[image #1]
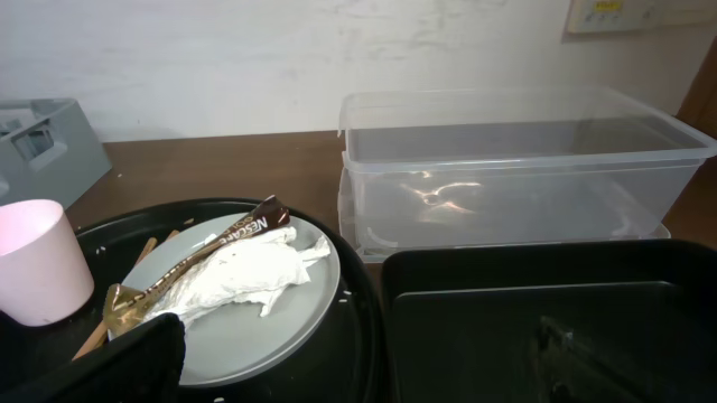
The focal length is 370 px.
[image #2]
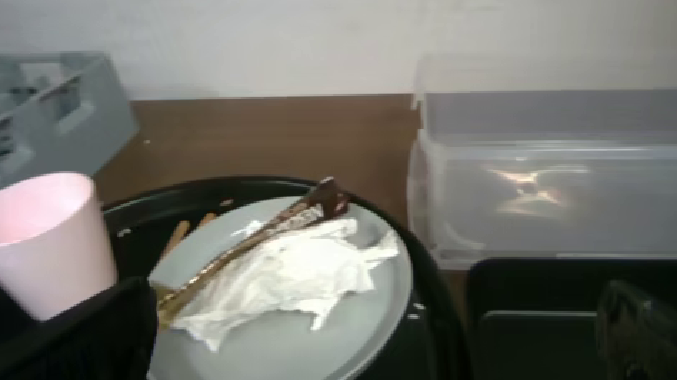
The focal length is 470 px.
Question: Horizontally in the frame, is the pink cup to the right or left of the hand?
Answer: Left.

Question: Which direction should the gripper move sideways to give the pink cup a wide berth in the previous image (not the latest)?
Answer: Right.

